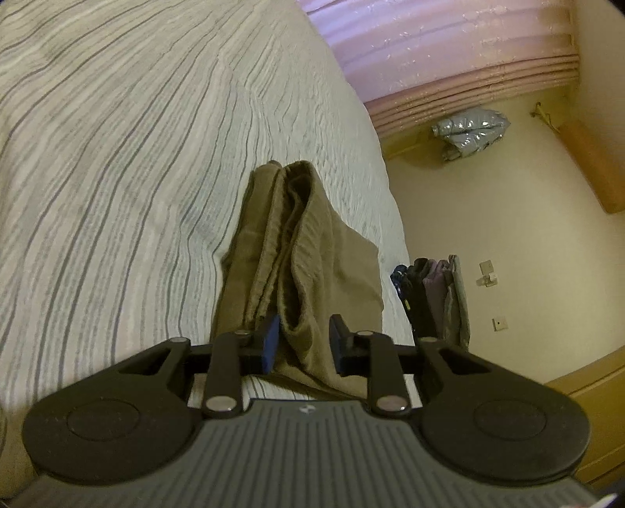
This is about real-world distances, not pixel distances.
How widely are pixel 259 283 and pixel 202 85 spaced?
0.567ft

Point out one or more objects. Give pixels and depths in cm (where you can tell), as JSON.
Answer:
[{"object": "khaki garment", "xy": [297, 242]}, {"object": "striped bed", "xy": [117, 156], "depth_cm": 11.7}]

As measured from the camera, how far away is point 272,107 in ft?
1.198

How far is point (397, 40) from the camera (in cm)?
145.9

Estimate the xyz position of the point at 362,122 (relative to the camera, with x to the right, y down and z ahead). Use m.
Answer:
(0.229, -0.554, 1.138)

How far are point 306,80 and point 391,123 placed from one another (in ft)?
5.484

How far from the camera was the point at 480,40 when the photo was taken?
4.405 ft

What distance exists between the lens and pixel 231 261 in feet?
0.611

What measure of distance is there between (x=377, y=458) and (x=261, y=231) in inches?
6.57

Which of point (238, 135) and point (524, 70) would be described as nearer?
point (238, 135)

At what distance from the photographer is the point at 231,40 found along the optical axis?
0.298 m

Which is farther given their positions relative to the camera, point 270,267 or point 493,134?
point 493,134

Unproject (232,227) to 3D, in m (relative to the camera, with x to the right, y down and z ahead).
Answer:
(-0.053, -0.017, 0.195)

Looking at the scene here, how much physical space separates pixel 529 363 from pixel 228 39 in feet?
6.531

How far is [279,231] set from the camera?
0.199 m

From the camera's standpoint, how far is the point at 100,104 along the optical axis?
10.7cm

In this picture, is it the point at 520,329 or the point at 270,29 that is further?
the point at 520,329

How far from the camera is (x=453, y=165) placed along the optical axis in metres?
2.084
